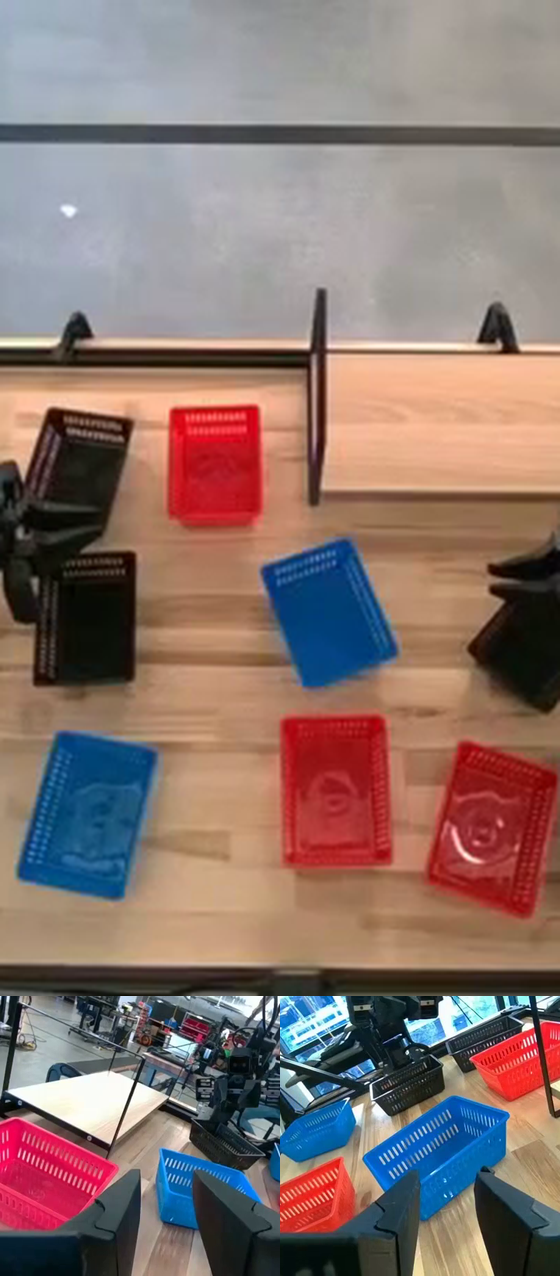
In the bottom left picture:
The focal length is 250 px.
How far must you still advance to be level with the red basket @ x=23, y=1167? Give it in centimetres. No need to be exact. 20 cm from the fingertips.
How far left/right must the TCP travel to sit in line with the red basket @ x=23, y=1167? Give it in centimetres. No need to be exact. I'd say 18 cm left.
